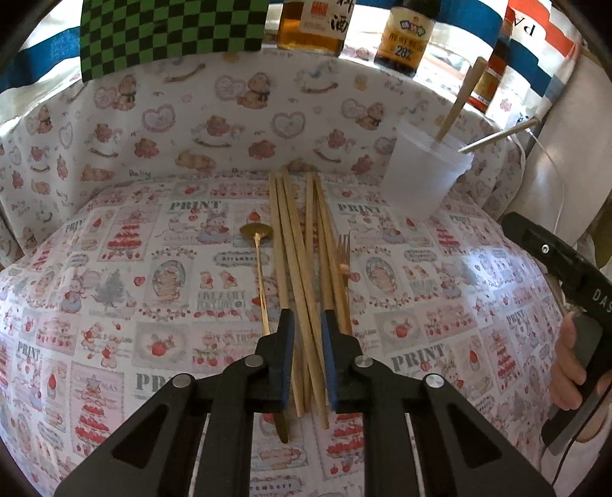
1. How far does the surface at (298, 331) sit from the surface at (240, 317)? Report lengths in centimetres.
The distance is about 4.0 centimetres.
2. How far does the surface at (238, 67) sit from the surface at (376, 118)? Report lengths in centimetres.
The distance is about 16.2 centimetres.
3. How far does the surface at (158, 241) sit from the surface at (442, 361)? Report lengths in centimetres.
The distance is about 26.1 centimetres.
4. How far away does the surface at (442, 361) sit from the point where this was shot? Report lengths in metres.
Maybe 0.153 metres.
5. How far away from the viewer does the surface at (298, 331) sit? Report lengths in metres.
About 0.152 metres.
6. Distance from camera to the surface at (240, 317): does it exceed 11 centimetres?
yes
